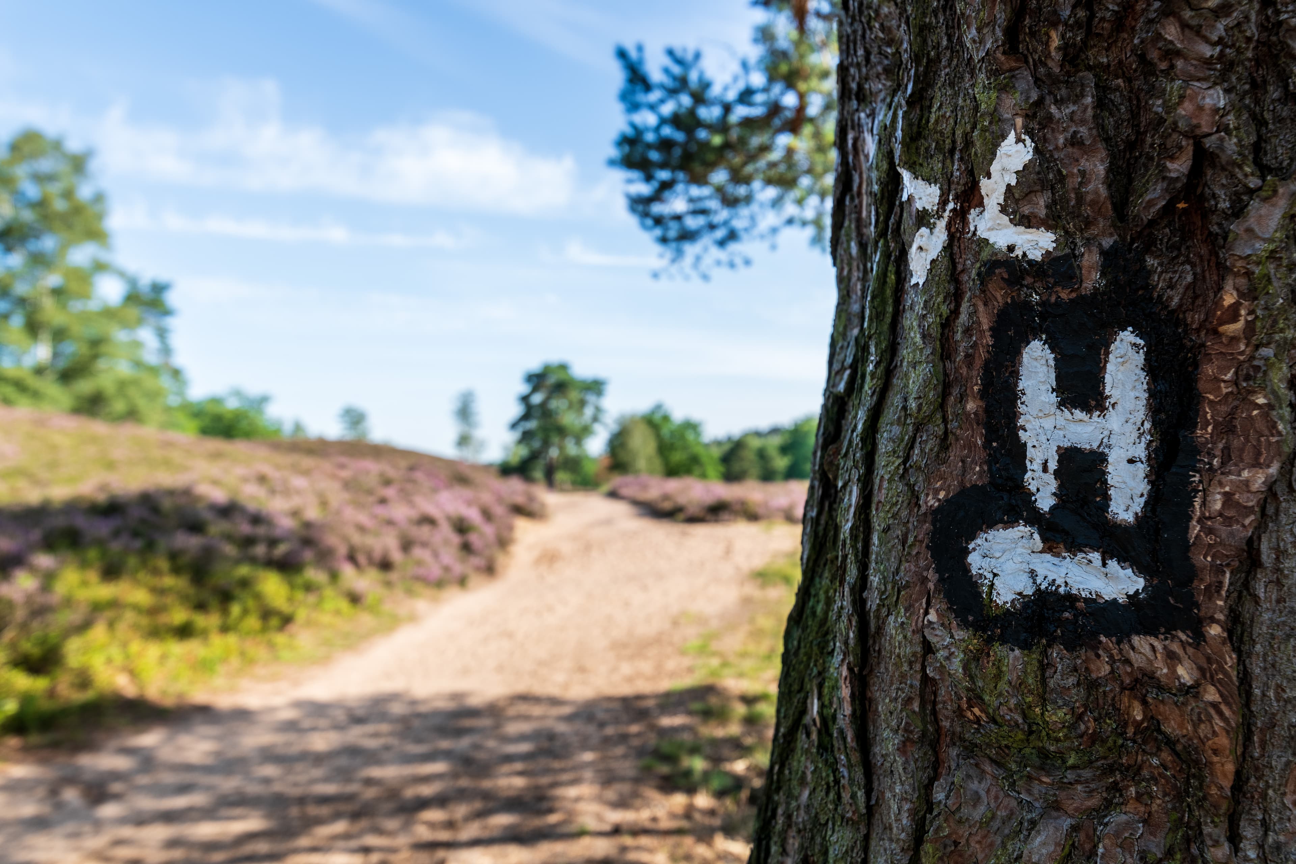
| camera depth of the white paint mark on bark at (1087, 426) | 30 cm |
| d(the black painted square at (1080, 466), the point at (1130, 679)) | 9 cm |
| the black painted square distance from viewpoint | 30 cm |
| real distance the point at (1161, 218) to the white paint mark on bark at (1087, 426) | 9 cm |
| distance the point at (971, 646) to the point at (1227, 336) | 16 cm |
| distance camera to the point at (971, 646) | 30 cm |
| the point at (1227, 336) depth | 30 cm |
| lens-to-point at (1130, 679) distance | 30 cm |
